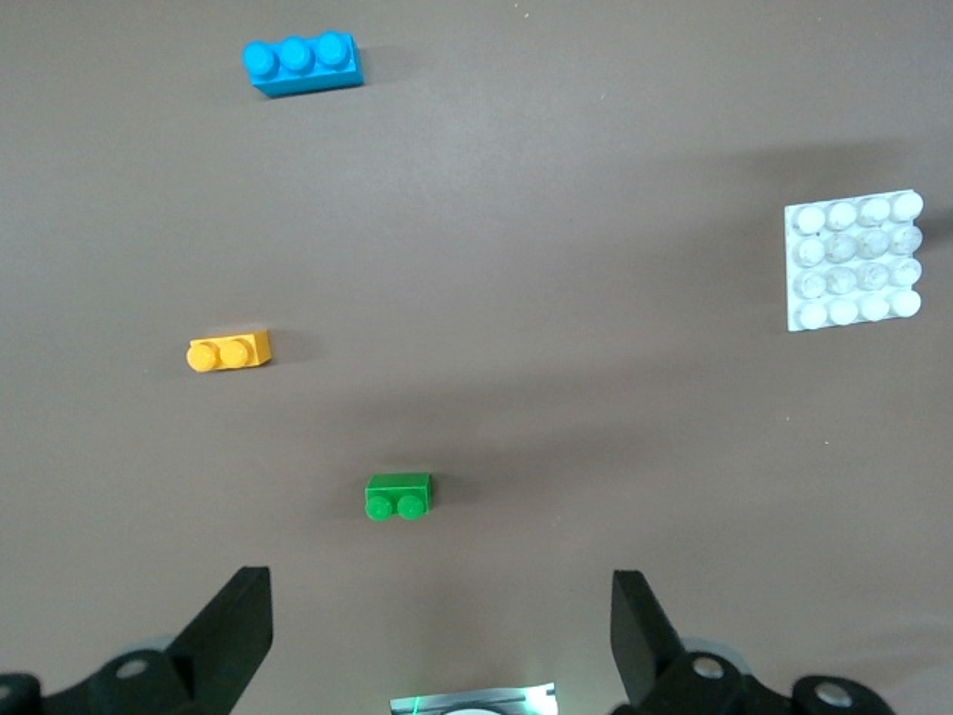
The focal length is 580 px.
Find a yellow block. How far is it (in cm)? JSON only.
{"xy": [230, 350], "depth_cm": 53.7}
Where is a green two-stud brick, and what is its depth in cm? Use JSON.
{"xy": [392, 495], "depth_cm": 57.7}
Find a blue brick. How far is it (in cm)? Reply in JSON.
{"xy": [295, 66], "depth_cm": 49.6}
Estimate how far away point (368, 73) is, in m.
0.54
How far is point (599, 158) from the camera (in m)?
0.56
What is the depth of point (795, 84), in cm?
54.8
